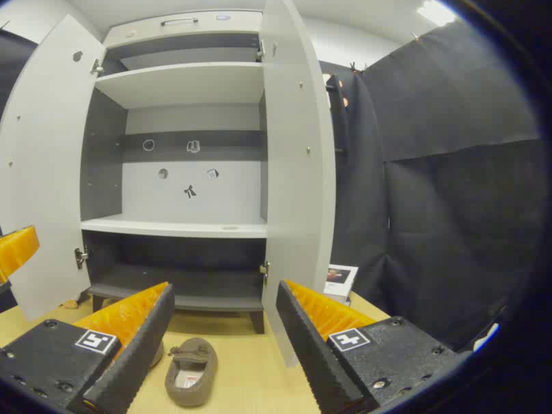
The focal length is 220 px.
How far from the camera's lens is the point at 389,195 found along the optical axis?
1102 millimetres

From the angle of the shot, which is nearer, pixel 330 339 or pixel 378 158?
pixel 330 339

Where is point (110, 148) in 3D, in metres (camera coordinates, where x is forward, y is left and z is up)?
(0.517, 0.507, 0.213)

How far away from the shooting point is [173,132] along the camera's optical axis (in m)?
0.652

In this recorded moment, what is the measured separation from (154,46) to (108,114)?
0.301 meters

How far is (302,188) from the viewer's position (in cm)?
26.1

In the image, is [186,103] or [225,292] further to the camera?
[186,103]

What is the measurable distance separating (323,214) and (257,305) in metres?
0.351

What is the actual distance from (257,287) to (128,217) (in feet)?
1.671

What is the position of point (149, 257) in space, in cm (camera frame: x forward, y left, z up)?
(64.2, 42.5, -20.7)

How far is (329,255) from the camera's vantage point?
208 mm

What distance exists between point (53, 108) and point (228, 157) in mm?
553

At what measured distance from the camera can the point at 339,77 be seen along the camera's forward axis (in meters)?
1.085

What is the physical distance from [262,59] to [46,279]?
2.522 ft

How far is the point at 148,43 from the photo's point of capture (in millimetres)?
398

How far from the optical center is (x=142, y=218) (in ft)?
2.138

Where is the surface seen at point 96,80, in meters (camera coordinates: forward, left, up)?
(0.344, 0.457, 0.406)

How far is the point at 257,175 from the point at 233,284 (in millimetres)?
396

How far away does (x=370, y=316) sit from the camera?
1.918 feet

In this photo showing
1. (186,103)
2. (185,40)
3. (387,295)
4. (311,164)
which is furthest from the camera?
(387,295)

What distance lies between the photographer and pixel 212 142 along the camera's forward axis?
680 mm

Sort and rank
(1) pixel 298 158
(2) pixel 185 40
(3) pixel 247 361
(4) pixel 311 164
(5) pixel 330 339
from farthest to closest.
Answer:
(2) pixel 185 40 > (3) pixel 247 361 > (1) pixel 298 158 > (4) pixel 311 164 > (5) pixel 330 339

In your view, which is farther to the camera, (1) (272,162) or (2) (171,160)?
(2) (171,160)
